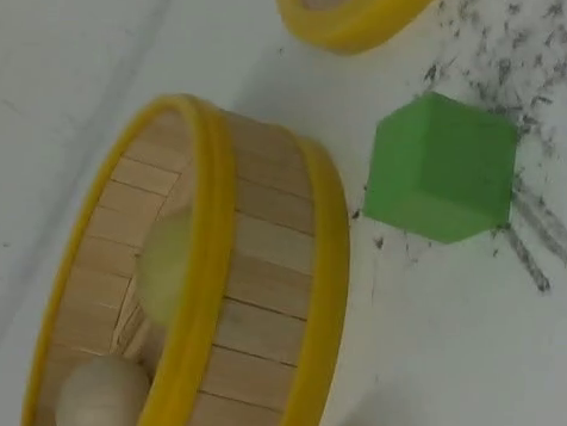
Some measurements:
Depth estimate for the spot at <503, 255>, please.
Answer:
33.5 cm
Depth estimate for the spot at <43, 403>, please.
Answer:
56.8 cm
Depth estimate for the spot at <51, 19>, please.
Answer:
84.2 cm
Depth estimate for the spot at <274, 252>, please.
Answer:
41.5 cm
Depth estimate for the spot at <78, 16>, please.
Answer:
84.3 cm
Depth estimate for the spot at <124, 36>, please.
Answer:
85.8 cm
